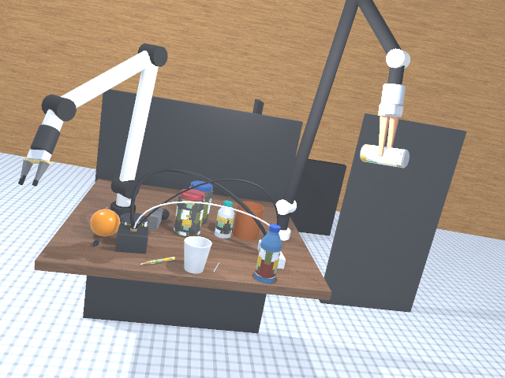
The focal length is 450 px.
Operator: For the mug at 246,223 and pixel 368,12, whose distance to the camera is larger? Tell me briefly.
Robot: The mug at 246,223 is more distant.
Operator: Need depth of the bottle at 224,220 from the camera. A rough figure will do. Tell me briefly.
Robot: The camera is 1.5 metres from the bottle at 224,220.
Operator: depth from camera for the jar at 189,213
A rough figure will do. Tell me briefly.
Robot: The depth is 1.4 metres.
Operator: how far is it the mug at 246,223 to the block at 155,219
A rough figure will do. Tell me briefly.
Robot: About 0.3 metres.
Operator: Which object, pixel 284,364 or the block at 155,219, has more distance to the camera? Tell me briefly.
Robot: It's pixel 284,364.
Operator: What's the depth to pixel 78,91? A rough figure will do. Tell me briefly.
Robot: Depth: 1.3 metres.
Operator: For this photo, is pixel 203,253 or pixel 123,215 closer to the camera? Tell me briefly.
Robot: Pixel 203,253 is in front.
